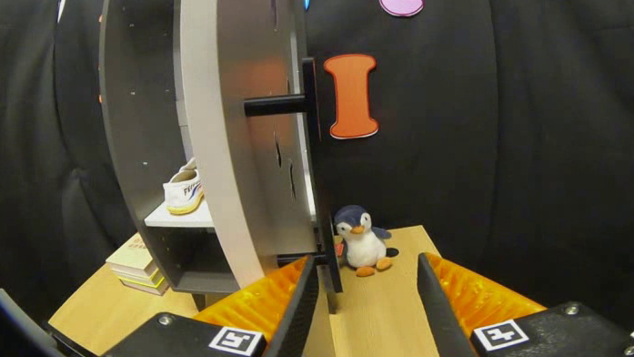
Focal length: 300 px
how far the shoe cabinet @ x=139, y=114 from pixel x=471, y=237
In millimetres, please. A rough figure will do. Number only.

1176

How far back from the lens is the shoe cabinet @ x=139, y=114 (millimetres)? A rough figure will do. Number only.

537

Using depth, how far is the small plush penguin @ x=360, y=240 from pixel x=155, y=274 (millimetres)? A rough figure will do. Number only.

580

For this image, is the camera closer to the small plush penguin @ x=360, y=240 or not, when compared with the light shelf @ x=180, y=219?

nope

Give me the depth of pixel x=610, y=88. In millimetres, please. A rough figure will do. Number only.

443

